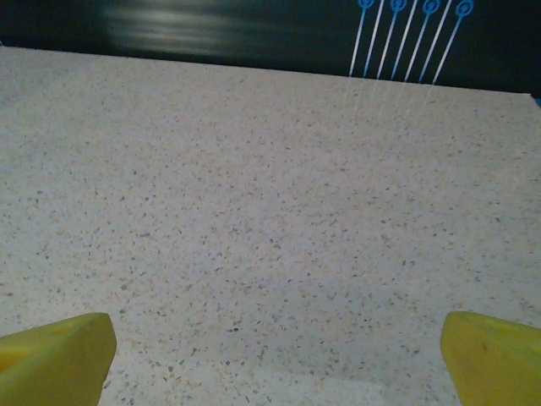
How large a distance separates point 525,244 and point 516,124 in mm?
184

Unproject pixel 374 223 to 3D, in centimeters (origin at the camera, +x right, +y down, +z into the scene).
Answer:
(8.4, 1.4, 26.9)

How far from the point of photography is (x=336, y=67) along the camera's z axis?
0.442 metres

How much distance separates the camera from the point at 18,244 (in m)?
0.244

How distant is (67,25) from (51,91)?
12.7 centimetres

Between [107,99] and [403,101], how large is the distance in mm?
349

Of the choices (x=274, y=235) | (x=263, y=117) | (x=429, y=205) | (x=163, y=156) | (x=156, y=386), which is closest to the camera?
(x=156, y=386)

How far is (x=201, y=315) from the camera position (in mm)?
213

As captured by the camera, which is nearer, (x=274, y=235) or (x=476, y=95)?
(x=274, y=235)

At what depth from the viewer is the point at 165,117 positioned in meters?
0.358

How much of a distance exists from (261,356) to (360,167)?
0.196 meters

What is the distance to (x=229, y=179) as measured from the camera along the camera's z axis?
297 mm

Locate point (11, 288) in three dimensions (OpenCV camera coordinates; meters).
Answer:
(-0.175, 0.055, 0.220)

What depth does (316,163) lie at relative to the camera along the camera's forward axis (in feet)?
1.036

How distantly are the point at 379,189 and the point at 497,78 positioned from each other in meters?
0.278

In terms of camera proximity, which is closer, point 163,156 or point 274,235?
point 274,235

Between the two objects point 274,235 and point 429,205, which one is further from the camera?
point 429,205

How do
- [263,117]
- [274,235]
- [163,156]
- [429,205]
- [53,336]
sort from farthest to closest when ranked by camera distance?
[263,117] > [163,156] > [429,205] > [274,235] > [53,336]

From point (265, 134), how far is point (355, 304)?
0.645 feet

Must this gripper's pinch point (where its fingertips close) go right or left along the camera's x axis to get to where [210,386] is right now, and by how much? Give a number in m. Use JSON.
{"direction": "left", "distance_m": 0.036}

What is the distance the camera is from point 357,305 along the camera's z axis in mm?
221

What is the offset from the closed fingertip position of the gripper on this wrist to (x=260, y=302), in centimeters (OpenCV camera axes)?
(-0.9, 2.9, 12.8)

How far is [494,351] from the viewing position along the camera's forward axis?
7.2 cm

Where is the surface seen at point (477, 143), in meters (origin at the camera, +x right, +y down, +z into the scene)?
(0.217, -0.067, 0.347)

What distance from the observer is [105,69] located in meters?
0.424

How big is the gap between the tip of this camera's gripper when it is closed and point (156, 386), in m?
0.131

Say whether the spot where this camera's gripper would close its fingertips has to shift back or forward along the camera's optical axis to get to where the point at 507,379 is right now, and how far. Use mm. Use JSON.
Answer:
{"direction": "back", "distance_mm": 24}
